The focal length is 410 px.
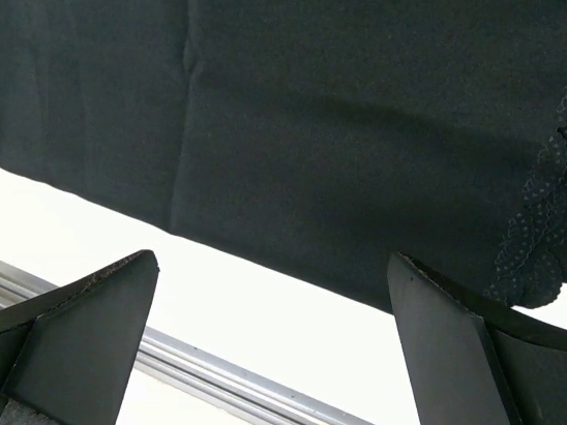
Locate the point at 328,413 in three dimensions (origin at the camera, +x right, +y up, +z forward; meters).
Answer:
(0.034, -0.153, 0.309)

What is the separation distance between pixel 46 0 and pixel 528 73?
1.004 feet

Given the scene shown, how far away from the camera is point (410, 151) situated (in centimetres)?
20.9

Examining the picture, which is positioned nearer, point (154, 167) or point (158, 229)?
point (154, 167)

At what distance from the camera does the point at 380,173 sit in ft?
0.719

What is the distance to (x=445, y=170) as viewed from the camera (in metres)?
0.204

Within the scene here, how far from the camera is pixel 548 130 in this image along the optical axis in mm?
177

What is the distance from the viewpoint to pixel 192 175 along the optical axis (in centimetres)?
26.8

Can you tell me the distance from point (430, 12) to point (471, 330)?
16.3 cm

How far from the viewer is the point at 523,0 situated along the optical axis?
171 millimetres

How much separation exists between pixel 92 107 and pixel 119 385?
229mm

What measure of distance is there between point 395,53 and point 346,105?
0.036 metres

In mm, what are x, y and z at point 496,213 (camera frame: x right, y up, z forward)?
(105, -1, 199)

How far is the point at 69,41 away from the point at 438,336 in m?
0.302

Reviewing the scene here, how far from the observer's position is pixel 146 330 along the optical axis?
36.5 cm

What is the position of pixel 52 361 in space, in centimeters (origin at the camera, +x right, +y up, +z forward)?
(-4.9, -3.1, 8.6)

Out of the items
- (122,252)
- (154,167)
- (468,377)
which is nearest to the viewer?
(468,377)

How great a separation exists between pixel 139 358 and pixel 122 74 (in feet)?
0.840

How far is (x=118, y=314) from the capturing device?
0.118 meters

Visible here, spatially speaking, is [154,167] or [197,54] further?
[154,167]

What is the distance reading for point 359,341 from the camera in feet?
0.905

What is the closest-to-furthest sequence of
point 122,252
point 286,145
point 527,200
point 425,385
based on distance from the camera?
1. point 425,385
2. point 527,200
3. point 286,145
4. point 122,252

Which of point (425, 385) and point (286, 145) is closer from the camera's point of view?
point (425, 385)
